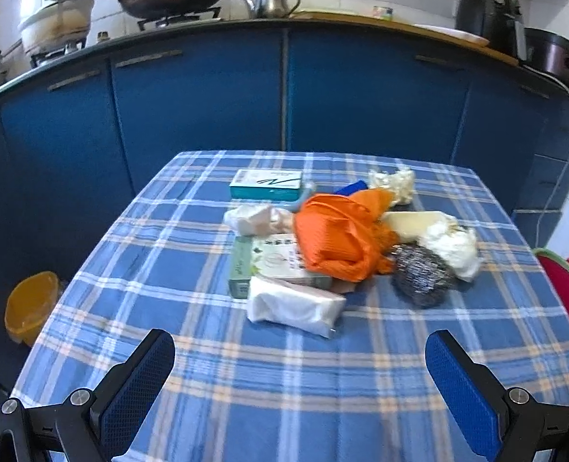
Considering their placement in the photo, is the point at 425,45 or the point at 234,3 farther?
the point at 234,3

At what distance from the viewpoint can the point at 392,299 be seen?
0.25 meters

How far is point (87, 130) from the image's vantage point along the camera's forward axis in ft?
1.86

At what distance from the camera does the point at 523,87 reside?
589 mm

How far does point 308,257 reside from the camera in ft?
0.72

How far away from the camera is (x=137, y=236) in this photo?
32.7cm

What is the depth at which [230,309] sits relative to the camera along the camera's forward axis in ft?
0.81

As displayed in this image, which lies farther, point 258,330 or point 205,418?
point 258,330

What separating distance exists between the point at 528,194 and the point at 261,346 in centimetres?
113.9

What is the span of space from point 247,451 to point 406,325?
161 millimetres

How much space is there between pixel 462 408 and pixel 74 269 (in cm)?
104.4

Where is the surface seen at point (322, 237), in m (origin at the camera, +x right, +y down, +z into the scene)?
(0.028, 0.005, 0.218)

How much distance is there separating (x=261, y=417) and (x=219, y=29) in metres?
0.64

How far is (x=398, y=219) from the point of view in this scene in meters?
0.31

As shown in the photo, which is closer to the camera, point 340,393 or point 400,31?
point 340,393

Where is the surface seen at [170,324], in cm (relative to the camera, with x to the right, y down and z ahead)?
(-9.7, 7.8, 23.2)

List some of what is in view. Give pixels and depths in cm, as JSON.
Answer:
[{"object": "desk", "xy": [300, 404], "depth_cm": 18.0}]

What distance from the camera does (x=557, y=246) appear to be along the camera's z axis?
965 mm
